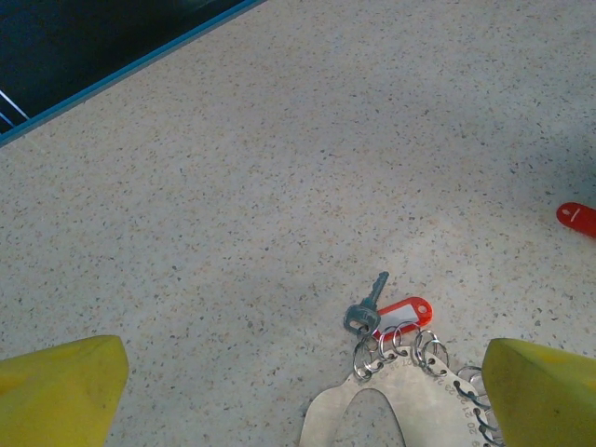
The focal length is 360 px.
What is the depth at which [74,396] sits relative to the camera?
76 millimetres

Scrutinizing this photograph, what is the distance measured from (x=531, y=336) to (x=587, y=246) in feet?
0.283

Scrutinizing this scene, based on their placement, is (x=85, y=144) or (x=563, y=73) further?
(x=85, y=144)

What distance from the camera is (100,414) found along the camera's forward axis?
0.277 ft

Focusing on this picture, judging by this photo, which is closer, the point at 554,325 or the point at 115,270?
the point at 554,325

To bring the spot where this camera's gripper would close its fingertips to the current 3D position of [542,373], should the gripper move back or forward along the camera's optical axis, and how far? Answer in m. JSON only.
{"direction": "back", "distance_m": 0.021}

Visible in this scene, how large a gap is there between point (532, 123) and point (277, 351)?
0.984ft

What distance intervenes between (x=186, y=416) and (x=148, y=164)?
9.36 inches

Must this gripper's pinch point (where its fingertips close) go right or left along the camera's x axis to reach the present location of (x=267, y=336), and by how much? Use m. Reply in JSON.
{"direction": "left", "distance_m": 0.023}

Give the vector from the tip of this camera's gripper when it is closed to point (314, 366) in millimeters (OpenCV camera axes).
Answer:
(10, 66, 160)

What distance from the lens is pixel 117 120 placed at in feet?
1.325

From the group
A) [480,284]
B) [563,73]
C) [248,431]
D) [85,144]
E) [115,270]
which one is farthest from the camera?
[85,144]

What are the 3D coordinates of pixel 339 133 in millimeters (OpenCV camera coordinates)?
(40, -87, 352)

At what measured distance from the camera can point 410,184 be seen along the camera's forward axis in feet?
1.027

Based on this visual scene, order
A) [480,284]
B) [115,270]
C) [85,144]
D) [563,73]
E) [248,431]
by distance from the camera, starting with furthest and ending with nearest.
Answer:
[85,144] > [563,73] > [115,270] > [480,284] > [248,431]

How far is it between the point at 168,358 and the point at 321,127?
0.247 meters

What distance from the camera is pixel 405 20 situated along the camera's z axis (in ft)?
1.384

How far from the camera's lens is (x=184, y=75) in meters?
0.426

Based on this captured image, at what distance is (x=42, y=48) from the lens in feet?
1.343

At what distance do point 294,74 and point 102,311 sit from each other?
30.4 centimetres

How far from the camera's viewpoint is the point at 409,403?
0.232 m

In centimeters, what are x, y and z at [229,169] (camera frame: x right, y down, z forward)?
(-6.5, -5.1, 34.8)

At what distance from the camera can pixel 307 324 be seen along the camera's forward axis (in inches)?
10.51

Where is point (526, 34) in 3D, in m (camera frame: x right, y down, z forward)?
(0.244, -0.201, 0.383)

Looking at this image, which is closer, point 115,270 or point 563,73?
point 115,270

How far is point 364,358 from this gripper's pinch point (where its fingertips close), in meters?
0.173

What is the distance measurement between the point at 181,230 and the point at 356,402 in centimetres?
20.0
